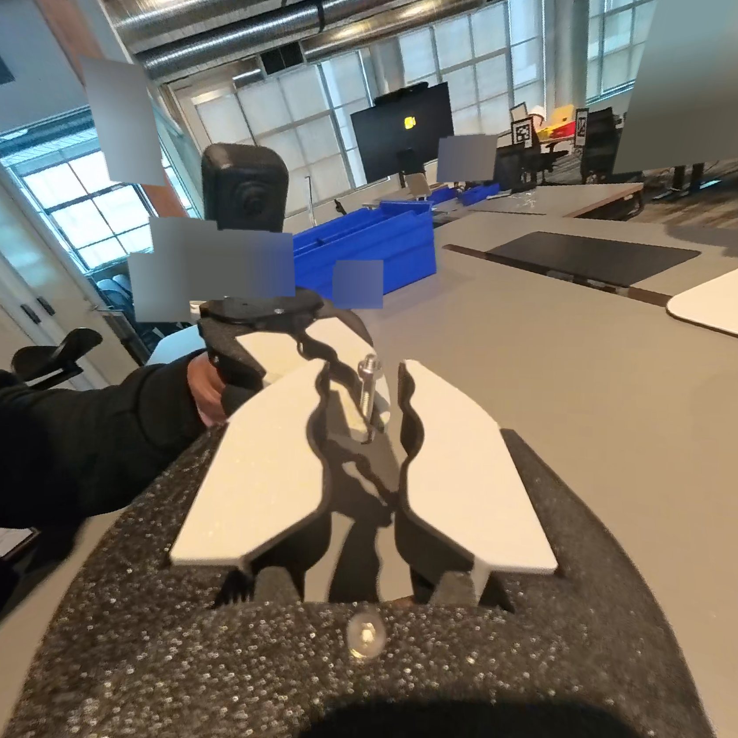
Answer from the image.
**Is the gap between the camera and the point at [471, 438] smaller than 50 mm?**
No.

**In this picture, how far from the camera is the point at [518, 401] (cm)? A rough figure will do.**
27 cm.

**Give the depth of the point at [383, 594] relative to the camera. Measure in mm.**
180 mm.

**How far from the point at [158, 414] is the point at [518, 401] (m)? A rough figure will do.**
0.28 m.

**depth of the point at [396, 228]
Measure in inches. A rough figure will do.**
20 in.

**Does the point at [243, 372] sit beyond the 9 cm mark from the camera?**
Yes.

